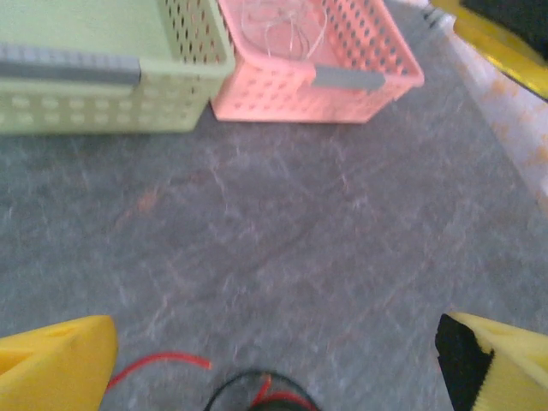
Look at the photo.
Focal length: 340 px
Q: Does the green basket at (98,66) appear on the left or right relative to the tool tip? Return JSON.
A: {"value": "left"}
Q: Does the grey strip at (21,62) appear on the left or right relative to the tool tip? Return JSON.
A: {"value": "left"}
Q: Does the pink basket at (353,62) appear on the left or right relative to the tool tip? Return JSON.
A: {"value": "right"}
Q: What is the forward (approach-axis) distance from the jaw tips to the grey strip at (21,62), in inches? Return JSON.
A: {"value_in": 4.2}
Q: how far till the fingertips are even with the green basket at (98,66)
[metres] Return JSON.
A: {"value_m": 0.125}
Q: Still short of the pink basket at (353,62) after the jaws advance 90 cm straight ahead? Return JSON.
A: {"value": false}
